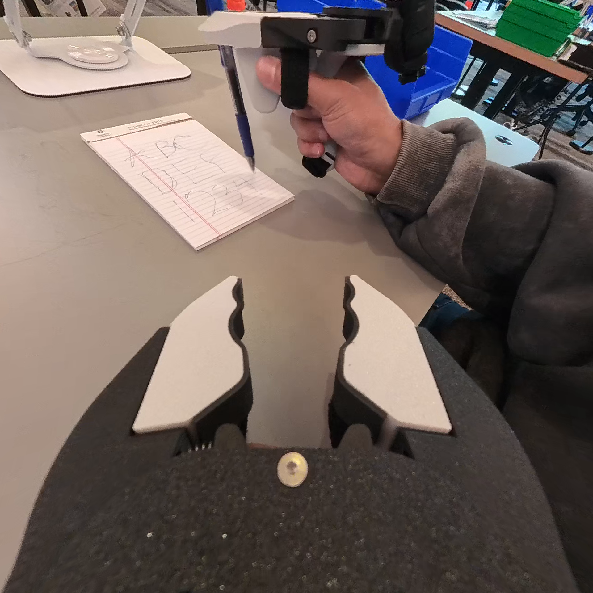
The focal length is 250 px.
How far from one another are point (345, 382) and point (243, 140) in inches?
10.73

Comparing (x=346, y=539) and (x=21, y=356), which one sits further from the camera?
(x=21, y=356)

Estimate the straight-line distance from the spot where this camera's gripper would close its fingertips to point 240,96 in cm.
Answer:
19.9

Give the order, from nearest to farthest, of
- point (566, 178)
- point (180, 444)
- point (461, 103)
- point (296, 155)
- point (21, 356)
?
point (180, 444), point (21, 356), point (566, 178), point (296, 155), point (461, 103)

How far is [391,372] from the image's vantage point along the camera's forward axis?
74mm

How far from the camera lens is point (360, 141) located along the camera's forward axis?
223mm

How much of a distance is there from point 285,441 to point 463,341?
27.7cm

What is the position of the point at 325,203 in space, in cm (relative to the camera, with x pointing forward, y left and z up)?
(28.9, -3.4, 10.9)

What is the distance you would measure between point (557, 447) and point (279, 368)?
0.678 ft

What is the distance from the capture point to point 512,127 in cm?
247.0

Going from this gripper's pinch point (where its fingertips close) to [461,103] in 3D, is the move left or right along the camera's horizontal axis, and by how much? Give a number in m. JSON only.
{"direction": "right", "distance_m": 0.946}

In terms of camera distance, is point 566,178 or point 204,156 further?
point 204,156

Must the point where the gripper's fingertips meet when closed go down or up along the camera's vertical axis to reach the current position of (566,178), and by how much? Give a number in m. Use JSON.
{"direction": "up", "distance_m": 0.088}

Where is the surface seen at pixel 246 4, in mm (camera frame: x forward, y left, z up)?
(2356, 469, 2762)

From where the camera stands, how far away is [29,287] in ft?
0.58

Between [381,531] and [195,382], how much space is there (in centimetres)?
5.4

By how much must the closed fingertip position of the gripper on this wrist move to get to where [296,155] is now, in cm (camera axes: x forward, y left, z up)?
(18.9, -0.1, 17.9)

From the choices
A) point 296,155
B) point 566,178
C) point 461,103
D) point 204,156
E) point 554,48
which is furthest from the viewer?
point 461,103

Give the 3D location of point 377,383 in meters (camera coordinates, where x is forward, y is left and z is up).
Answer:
(0.070, -0.023, -0.025)

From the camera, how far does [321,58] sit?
0.665 ft

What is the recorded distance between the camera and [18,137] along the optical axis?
25.5cm

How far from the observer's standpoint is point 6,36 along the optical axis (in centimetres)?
36.1

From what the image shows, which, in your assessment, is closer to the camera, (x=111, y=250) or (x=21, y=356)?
(x=21, y=356)

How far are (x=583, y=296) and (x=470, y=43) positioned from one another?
511 mm

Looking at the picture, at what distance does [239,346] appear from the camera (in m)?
0.08

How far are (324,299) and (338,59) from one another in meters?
0.20

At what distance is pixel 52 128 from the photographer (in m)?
0.27
